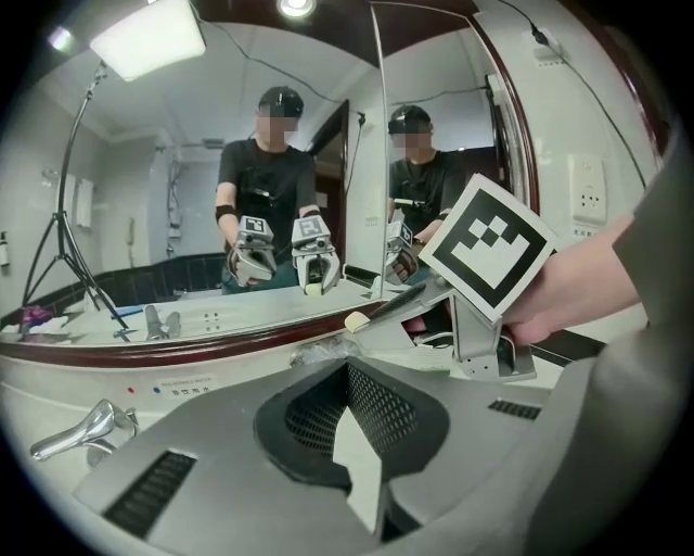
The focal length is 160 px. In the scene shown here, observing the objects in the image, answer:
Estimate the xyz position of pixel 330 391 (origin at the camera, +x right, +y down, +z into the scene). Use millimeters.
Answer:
(-7, 64, 79)

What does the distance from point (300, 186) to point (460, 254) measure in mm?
809

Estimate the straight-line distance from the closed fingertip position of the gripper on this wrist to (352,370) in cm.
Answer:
1.8

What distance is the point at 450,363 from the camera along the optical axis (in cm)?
27.2

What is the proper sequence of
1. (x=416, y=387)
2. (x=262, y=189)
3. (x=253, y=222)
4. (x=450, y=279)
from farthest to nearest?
(x=262, y=189)
(x=253, y=222)
(x=450, y=279)
(x=416, y=387)

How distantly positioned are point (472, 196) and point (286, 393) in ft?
0.459

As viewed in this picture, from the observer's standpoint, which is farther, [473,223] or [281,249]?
[281,249]

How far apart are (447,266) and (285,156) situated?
882 mm

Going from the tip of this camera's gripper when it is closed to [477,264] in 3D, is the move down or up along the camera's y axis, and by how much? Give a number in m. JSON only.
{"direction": "up", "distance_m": 0.060}

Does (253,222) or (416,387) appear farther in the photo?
(253,222)

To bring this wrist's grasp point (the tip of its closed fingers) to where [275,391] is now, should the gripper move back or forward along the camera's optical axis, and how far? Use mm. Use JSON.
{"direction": "back", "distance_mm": 49}

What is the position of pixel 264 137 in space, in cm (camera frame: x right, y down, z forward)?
(-36.5, -63.9, 57.4)

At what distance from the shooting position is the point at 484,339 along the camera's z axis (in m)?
0.089

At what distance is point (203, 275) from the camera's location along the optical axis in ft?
5.833

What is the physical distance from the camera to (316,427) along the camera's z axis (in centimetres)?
6.8

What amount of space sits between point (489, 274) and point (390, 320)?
0.085 m

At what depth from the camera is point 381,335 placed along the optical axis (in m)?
0.147

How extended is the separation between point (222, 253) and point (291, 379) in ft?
7.835

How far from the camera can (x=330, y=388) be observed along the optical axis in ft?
0.261

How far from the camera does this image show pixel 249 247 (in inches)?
14.31

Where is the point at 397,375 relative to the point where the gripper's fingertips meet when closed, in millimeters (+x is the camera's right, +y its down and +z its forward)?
(20, -1, -34)

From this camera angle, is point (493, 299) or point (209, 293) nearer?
point (493, 299)

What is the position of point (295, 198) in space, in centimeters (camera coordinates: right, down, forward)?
(-23.7, -38.7, 75.1)

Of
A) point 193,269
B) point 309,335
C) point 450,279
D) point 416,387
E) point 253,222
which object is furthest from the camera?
point 193,269

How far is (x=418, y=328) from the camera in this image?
12.8 centimetres

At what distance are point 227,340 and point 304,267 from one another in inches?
8.08

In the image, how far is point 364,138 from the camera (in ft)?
2.213
